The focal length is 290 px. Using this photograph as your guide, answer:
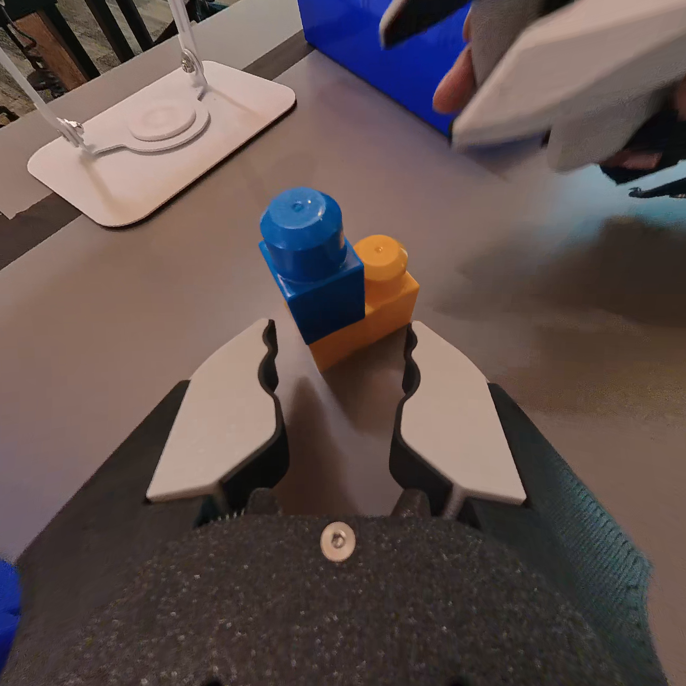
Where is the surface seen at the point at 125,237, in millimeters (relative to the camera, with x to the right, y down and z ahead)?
(-170, -83, 225)

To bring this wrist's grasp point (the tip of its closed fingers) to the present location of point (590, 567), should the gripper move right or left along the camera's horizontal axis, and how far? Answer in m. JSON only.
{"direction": "right", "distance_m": 0.044}

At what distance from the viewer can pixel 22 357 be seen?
0.184m

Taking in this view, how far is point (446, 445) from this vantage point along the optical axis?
2.78 inches

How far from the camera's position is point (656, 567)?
12.0 cm

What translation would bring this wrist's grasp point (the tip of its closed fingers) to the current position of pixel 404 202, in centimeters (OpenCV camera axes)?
(4.9, -9.9, 7.8)

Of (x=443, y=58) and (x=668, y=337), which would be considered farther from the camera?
(x=443, y=58)

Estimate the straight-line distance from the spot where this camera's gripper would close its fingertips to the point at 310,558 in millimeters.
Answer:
107

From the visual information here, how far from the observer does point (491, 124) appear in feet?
0.258

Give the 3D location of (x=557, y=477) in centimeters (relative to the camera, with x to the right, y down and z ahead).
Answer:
(4.8, 3.0, 6.4)

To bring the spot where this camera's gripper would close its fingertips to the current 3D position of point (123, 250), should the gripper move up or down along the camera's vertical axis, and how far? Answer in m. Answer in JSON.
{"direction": "up", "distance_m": 0.061}

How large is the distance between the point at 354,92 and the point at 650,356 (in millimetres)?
332

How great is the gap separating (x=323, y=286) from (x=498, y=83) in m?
0.072

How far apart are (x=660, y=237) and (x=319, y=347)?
23.9cm

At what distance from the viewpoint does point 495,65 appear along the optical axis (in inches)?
4.68

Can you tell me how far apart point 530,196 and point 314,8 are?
0.984 feet

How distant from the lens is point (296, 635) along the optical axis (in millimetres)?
39

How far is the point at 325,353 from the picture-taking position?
0.492ft

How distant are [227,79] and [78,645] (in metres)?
0.430

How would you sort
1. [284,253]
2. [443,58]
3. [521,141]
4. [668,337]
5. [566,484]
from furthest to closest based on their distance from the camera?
1. [521,141]
2. [443,58]
3. [668,337]
4. [284,253]
5. [566,484]

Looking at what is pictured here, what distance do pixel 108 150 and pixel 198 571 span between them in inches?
14.20

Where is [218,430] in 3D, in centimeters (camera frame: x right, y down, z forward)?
(-3.2, 2.2, 7.3)

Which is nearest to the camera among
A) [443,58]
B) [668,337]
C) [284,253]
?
[284,253]

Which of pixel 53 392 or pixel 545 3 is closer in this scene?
pixel 545 3

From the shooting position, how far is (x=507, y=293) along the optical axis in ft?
0.595

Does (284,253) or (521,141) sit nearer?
(284,253)

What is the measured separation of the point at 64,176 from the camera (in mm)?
255
